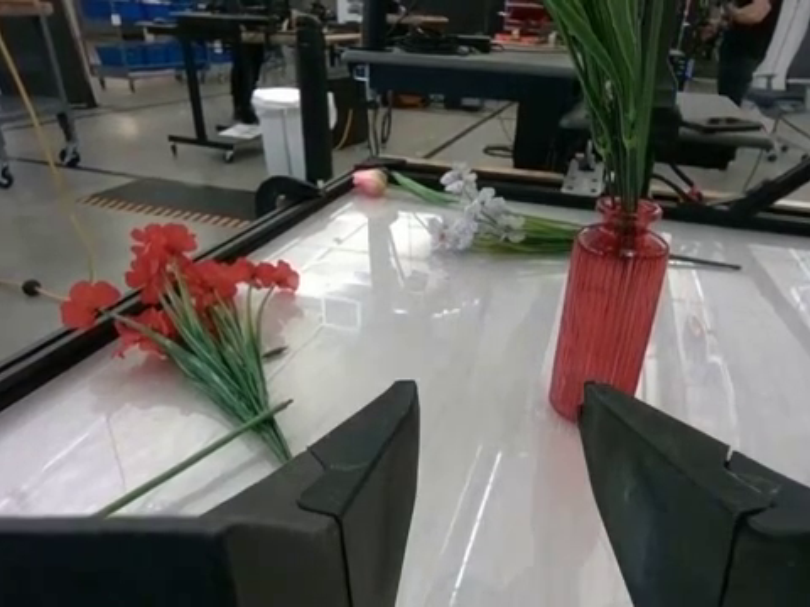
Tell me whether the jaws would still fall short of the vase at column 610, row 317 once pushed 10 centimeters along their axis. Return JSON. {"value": true}
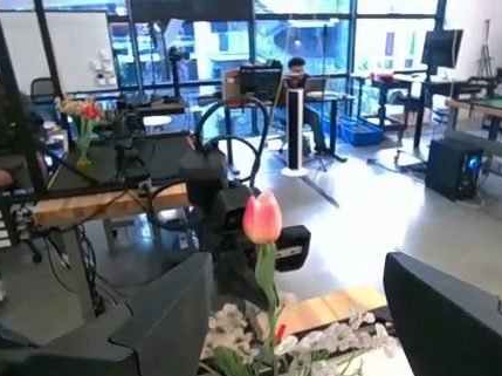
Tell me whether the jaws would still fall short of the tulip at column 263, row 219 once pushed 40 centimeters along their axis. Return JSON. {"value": false}
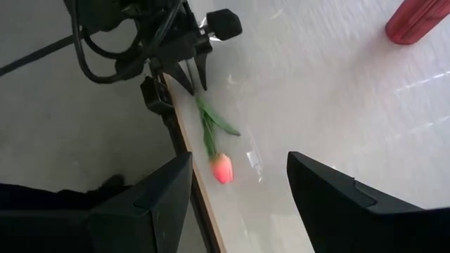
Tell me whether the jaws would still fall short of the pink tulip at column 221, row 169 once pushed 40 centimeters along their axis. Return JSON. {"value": false}
